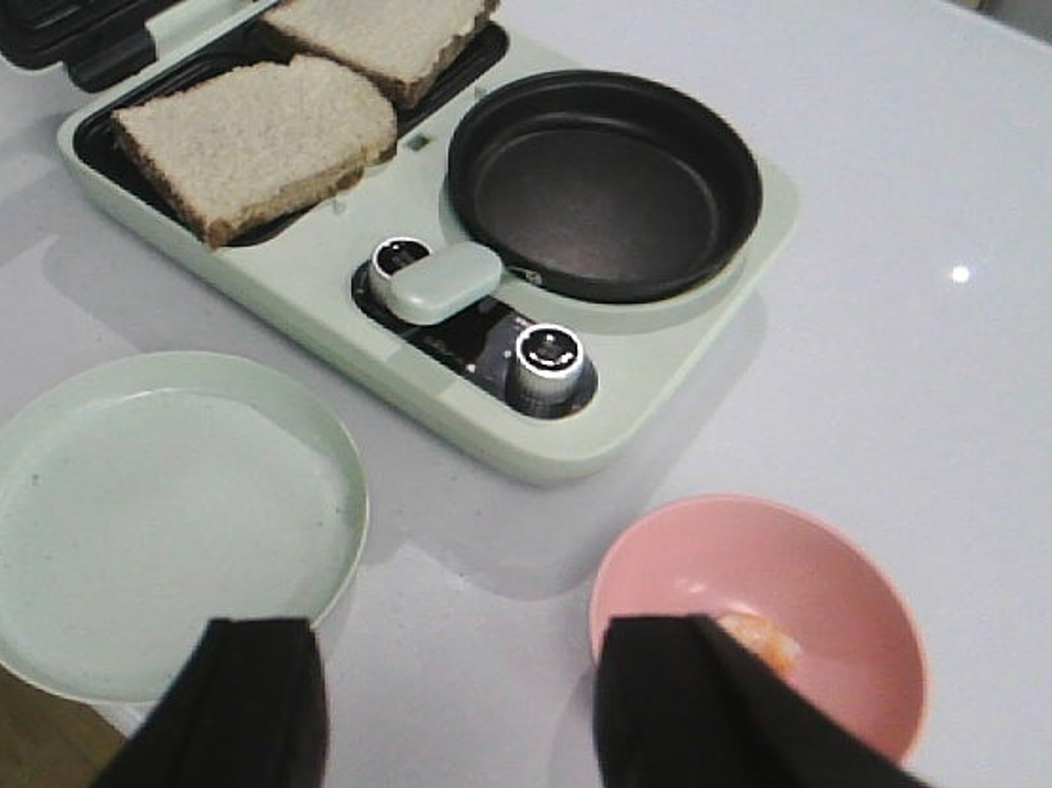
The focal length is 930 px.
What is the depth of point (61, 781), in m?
1.108
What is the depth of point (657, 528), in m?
0.404
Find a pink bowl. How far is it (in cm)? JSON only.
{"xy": [716, 555], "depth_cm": 41.9}
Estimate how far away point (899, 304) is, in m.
0.565
